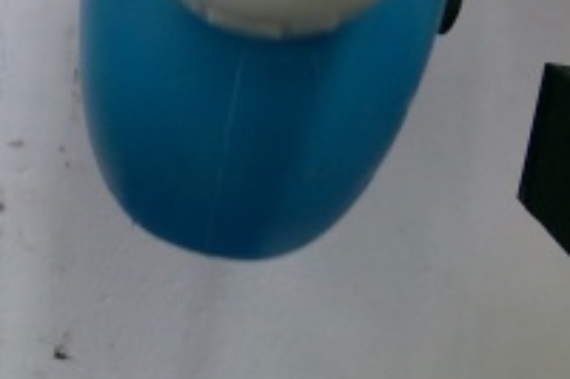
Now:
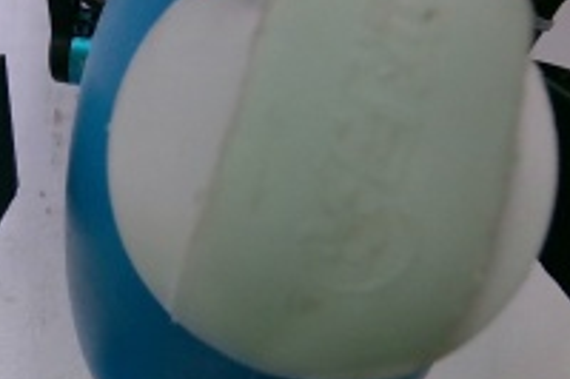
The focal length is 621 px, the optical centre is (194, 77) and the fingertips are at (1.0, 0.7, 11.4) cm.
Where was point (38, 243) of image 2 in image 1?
[58, 196]
